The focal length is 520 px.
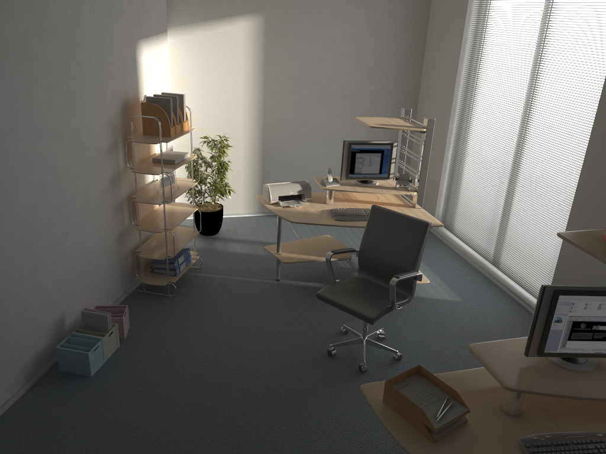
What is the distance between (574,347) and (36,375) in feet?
10.7

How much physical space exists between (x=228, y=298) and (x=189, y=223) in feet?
5.90

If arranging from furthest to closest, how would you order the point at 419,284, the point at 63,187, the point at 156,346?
the point at 419,284
the point at 156,346
the point at 63,187

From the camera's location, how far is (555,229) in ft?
14.5

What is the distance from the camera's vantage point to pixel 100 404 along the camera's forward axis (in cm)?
334

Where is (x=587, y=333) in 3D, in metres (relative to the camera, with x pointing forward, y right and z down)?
(2.41, 1.30, 0.49)

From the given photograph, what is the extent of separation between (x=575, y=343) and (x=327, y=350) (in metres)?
1.89

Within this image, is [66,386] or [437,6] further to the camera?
[437,6]

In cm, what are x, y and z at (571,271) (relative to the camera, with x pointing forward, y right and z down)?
(419, 214, 35)

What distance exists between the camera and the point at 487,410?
2.40 meters

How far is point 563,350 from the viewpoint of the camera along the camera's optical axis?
2.44m

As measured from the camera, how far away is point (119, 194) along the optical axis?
4292 mm

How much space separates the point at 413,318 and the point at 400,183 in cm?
124

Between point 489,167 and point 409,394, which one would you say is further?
point 489,167

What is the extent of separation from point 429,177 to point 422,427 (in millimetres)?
4457

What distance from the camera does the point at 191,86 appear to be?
5.75m

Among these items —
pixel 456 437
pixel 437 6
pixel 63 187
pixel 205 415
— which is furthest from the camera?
pixel 437 6

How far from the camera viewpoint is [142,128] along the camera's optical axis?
14.9 ft

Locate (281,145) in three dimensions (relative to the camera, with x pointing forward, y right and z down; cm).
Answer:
(627, -25, -98)

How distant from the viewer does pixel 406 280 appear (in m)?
3.79

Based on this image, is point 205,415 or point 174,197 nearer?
point 205,415

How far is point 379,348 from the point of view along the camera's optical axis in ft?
13.3

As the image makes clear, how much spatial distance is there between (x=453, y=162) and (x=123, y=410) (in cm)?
429
